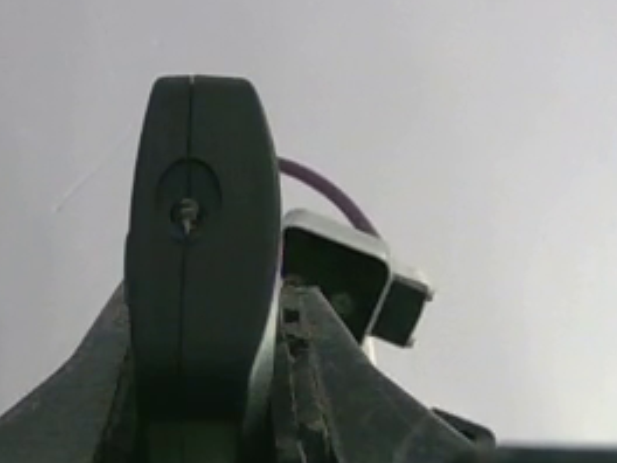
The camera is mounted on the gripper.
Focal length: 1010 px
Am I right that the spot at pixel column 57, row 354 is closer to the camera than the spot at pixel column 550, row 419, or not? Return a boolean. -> True
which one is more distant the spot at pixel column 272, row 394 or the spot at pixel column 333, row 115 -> spot at pixel column 333, row 115
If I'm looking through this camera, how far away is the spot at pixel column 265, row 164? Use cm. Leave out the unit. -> 9.5
